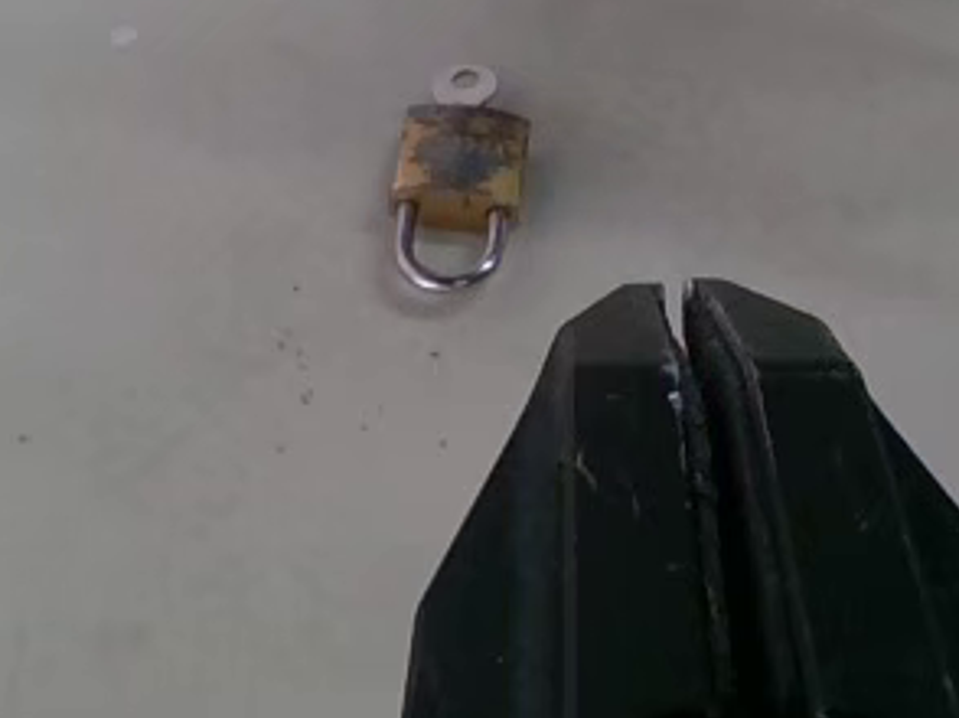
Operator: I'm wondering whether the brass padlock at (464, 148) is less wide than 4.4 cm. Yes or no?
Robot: Yes
